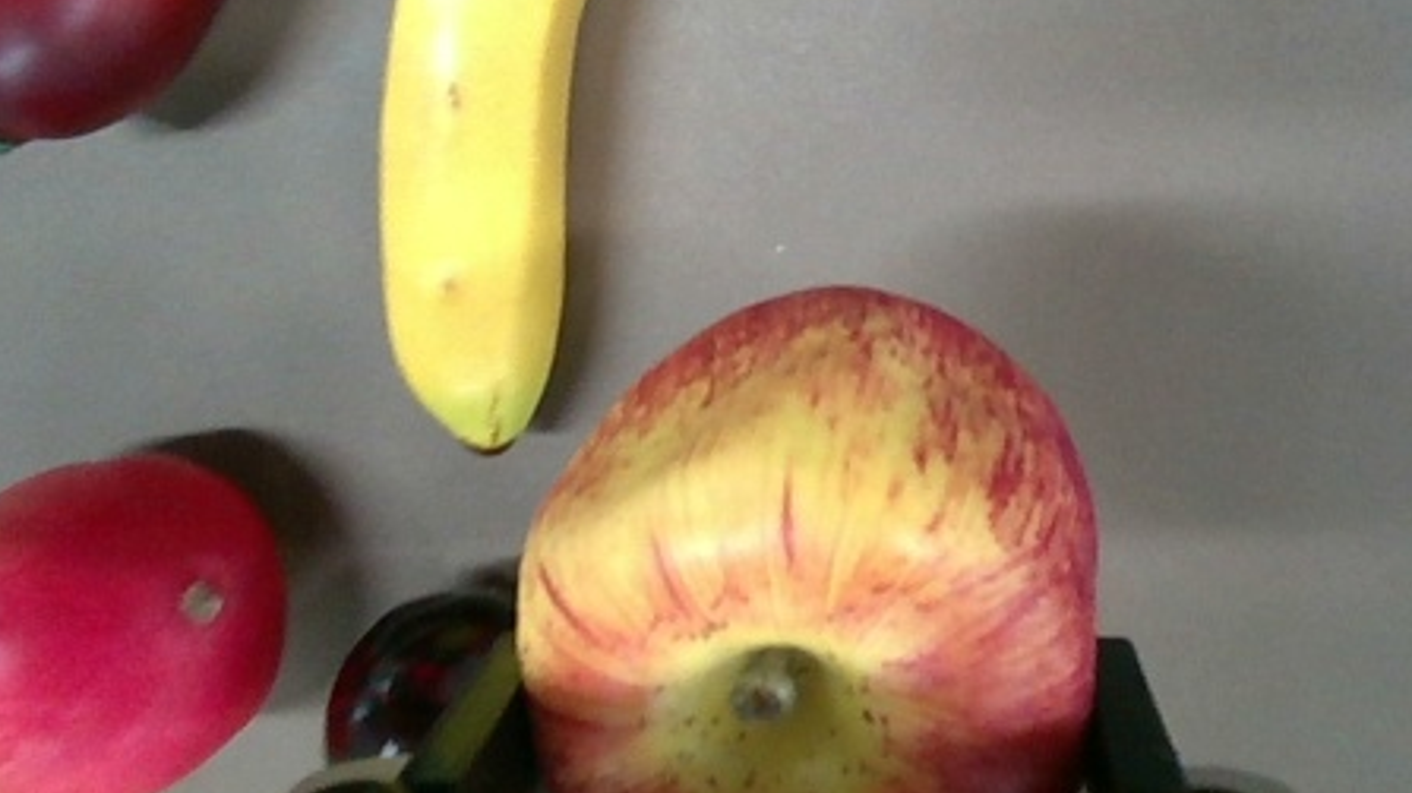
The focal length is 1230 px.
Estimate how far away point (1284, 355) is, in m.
0.266
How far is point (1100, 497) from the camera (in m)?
0.277
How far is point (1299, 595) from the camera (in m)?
0.276
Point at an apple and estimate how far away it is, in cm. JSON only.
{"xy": [807, 576], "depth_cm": 12.2}
